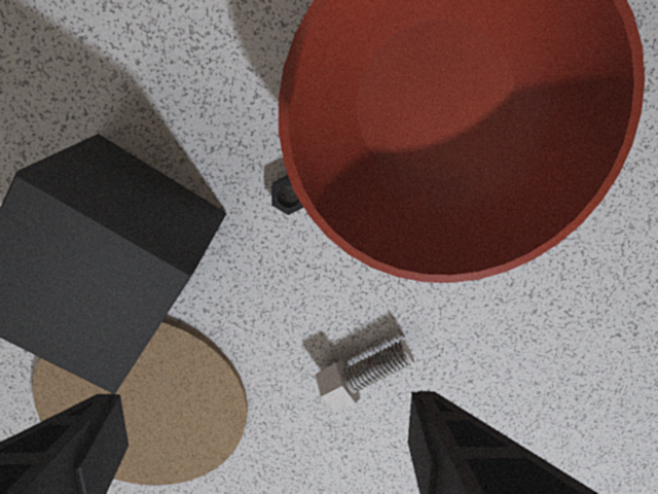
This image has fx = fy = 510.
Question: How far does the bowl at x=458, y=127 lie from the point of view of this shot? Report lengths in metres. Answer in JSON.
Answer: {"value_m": 0.183}

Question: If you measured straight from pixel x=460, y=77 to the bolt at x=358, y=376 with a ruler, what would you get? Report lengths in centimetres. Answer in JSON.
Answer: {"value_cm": 12.5}

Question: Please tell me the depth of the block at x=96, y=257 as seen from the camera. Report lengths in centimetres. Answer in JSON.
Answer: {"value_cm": 14.8}

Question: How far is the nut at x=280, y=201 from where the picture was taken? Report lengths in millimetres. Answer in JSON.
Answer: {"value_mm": 195}

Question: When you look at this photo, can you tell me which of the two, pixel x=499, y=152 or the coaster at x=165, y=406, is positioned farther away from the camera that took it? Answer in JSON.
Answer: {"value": "coaster at x=165, y=406"}

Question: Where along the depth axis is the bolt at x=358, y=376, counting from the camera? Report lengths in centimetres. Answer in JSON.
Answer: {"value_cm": 21.6}

